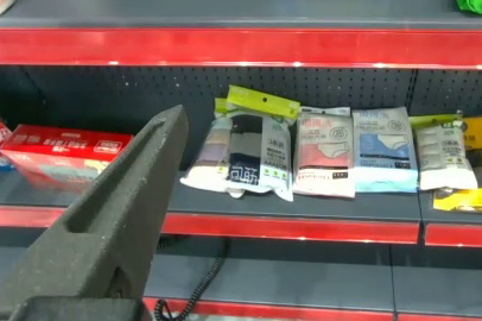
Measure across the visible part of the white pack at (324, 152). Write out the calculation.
Physical size ≈ 11.1 cm
Endpoints: (296, 152), (352, 152)
Size in the image = 352 - 296 = 56 px
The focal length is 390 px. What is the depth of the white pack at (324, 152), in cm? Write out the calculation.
Distance from the camera = focal length · physical size / size in the image = 390 · 11.1 / 56 = 77.3 cm
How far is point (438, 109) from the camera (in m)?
0.878
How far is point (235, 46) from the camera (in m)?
0.409
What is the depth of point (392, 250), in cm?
110.7
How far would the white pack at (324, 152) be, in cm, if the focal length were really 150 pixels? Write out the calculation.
Distance from the camera = focal length · physical size / size in the image = 150 · 11.1 / 56 = 29.7 cm
